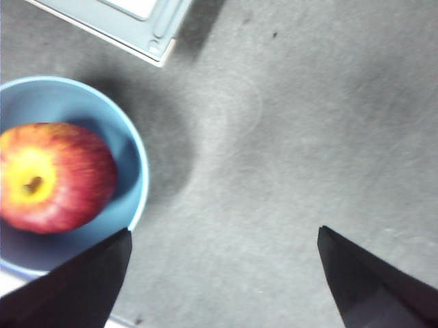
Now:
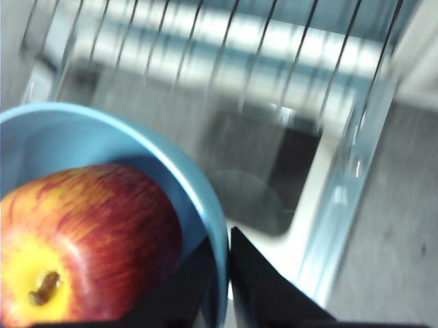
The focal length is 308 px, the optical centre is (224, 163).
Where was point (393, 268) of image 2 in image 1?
[246, 52]
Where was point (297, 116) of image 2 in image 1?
out of view
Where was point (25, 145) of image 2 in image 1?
out of view
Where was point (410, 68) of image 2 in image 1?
out of view
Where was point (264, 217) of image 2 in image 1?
out of view
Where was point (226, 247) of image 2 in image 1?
on the gripper
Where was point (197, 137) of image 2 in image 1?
out of view
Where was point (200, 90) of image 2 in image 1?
out of view
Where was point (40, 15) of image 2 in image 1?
out of view
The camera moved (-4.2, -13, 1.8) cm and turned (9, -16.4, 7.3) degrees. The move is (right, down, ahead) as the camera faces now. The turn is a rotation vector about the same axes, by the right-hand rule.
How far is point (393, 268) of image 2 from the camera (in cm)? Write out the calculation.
Match in image 1: (246, 52)
Lens distortion: small
Without the rotation = (246, 52) rotated by (-9, 16.4, -7.3) degrees = (324, 92)
Shift in y = 92 - 268 = -176 px
Pixels from centre = 92 - 163 = -71 px
Depth = (focal length × move down - pixels from centre × move ahead) / shift = (308 × (-13) - (-71) × 1.8) / (-176) = (-4004 - (-127.8)) / (-176) = -3876.2 / (-176) = 22.0 cm
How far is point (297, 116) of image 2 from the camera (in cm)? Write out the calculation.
Match in image 1: out of view, so can't triangulate
Depth ≈ 25.0 cm
